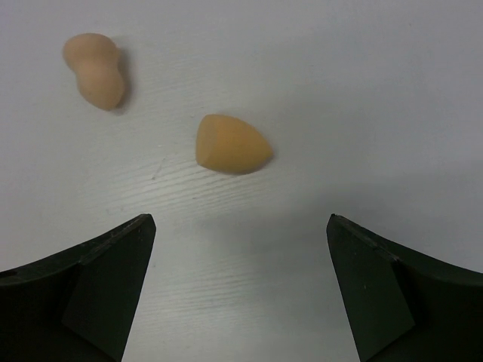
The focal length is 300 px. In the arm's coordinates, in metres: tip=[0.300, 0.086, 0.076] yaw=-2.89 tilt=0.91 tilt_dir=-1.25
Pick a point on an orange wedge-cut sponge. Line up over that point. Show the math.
Orange wedge-cut sponge: pixel (230, 145)
Where the gripper would land: (249, 212)
Error right in the image ≈ -0.010 m
Error up in the image ≈ 0.046 m
Image right, in the arm's axes = (cos(yaw), sin(yaw)) = (cos(-2.89), sin(-2.89)) = (-0.969, -0.249)
Image up, in the arm's axes = (-sin(yaw), cos(yaw)) = (0.249, -0.969)
Move = error right × image right + error up × image up = -0.010 × (-0.969, -0.249) + 0.046 × (0.249, -0.969) = (0.021, -0.042) m
New position = tip + move = (0.300, 0.086) + (0.021, -0.042) = (0.321, 0.044) m
Length of the move = √(0.021² + (-0.042)²) = 0.047 m
Lined up to begin with (within 0.02 m)? 0.047 ≥ 0.02, so no
